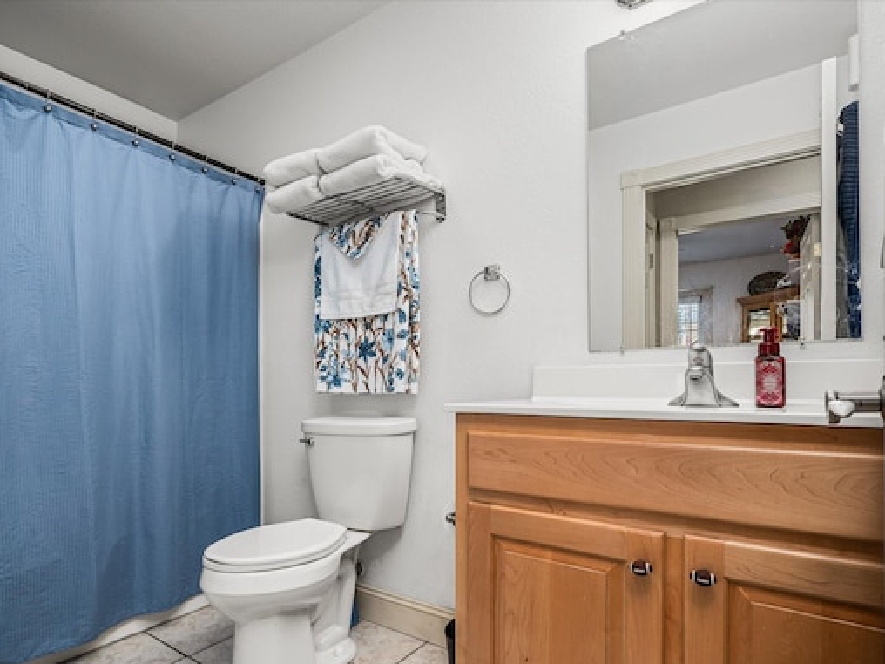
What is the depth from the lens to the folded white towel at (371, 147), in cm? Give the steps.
Edges: (316, 158), (424, 147)
Real size across the view ≈ 34.8 cm
Size in the image = √((424 - 316)² + (158 - 147)²) = 109 px
Focal length ≈ 520 px
Distance from the camera = focal length · real size / size in the image = 520 · 34.8 / 109 = 166.0 cm
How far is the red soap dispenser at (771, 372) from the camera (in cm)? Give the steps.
Edges: (770, 327), (770, 408)
Real size across the view ≈ 17.7 cm
Size in the image = 408 - 327 = 81 px
Distance from the camera = focal length · real size / size in the image = 520 · 17.7 / 81 = 113.6 cm
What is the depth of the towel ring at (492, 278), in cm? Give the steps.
Edges: (489, 264), (489, 317)
Real size across the view ≈ 17.3 cm
Size in the image = 317 - 264 = 53 px
Distance from the camera = focal length · real size / size in the image = 520 · 17.3 / 53 = 169.7 cm
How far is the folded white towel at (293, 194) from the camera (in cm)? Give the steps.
Edges: (264, 203), (318, 182)
Real size across the view ≈ 20.4 cm
Size in the image = √((318 - 264)² + (203 - 182)²) = 58 px
Distance from the camera = focal length · real size / size in the image = 520 · 20.4 / 58 = 182.9 cm
